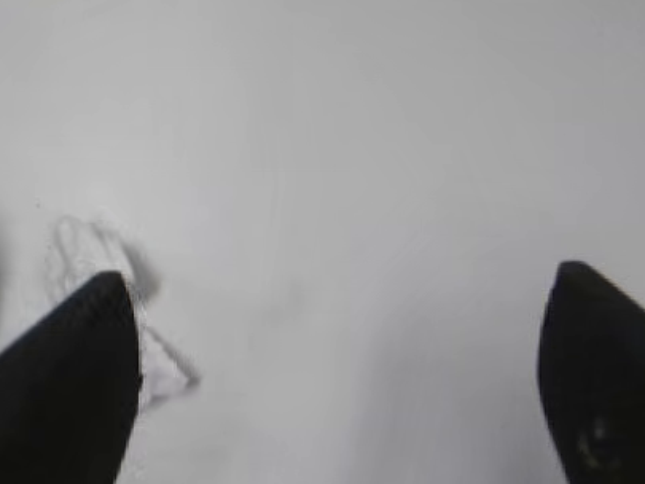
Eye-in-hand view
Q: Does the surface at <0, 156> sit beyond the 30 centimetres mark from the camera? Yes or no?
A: Yes
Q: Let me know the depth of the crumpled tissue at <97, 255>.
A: Depth: 37.0 centimetres.
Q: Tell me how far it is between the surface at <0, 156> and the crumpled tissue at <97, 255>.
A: roughly 8.4 centimetres
